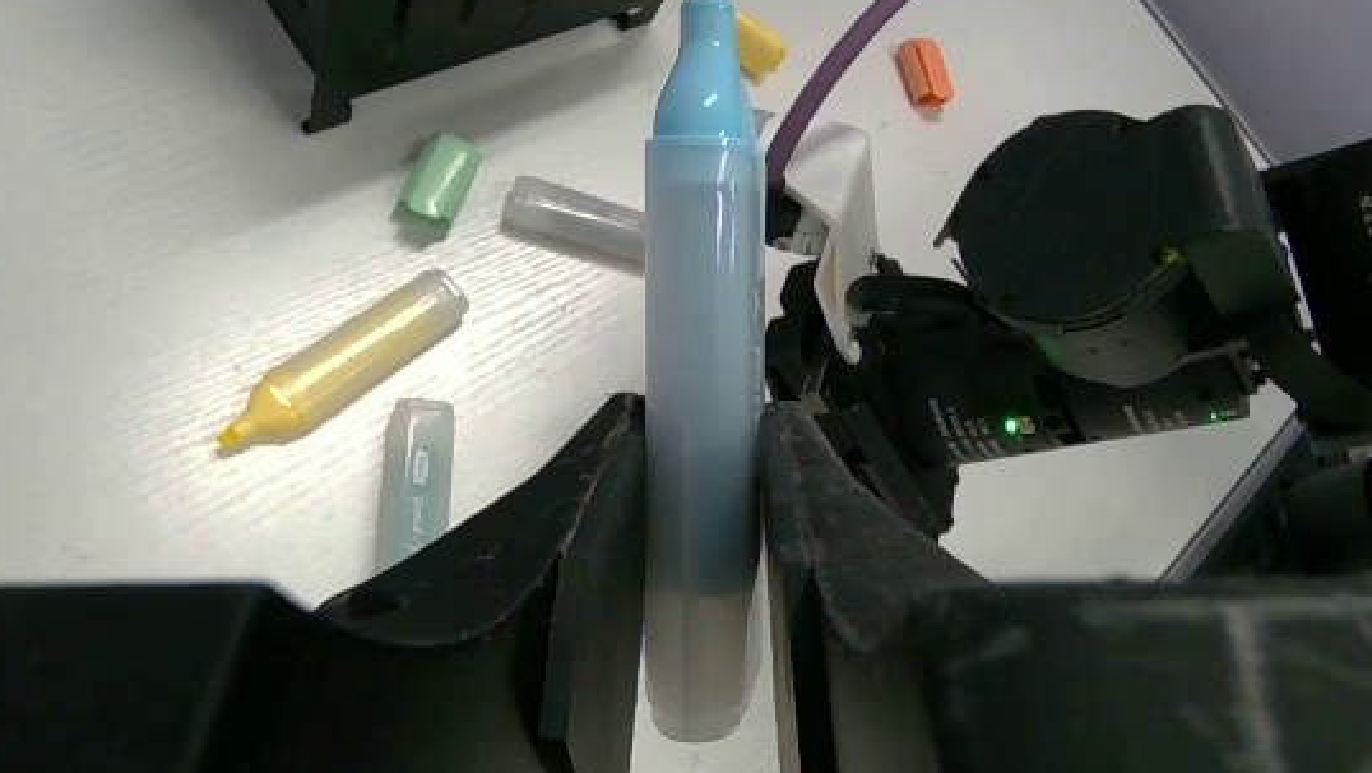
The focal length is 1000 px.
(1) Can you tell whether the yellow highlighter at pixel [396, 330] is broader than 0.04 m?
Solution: no
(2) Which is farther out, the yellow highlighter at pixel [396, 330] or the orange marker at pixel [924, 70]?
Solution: the orange marker
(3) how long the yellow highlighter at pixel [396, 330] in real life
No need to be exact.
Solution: 0.10 m
